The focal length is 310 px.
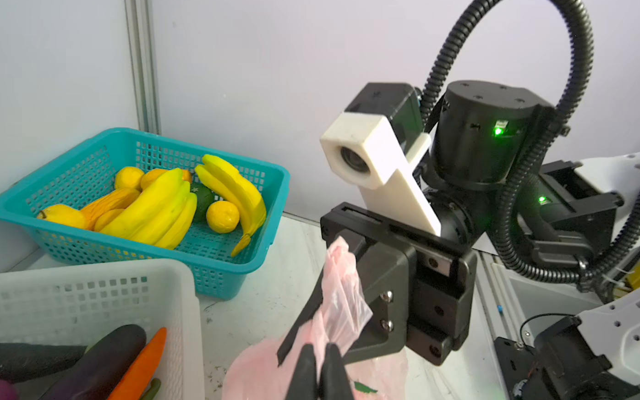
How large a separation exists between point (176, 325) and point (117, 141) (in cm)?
38.8

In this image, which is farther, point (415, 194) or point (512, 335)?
point (512, 335)

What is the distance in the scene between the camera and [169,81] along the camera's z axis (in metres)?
0.613

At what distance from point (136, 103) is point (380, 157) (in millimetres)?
653

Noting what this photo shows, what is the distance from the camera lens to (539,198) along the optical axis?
240mm

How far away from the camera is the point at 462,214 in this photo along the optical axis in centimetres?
22.8

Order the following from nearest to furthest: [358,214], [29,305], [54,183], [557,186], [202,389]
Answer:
[358,214], [557,186], [202,389], [29,305], [54,183]

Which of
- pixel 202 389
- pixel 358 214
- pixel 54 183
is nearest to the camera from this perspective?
pixel 358 214

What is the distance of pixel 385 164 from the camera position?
0.483ft

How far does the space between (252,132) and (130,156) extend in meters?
0.234

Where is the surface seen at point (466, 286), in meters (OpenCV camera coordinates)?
(0.079, 0.044, 0.169)

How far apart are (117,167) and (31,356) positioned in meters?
0.341

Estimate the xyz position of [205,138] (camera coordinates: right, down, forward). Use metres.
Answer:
(-0.249, -0.126, 0.668)

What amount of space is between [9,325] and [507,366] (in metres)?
0.646

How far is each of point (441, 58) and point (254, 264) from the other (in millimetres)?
320

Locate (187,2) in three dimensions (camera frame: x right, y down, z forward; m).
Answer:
(-0.232, -0.324, 0.531)

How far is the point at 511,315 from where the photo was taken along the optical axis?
0.576 meters

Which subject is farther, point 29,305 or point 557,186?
point 29,305

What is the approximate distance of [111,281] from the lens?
1.182ft

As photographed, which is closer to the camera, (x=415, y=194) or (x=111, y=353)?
(x=415, y=194)

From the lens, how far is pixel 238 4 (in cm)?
51.9

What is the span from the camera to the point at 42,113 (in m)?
0.447

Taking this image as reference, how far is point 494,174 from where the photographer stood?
0.211 metres
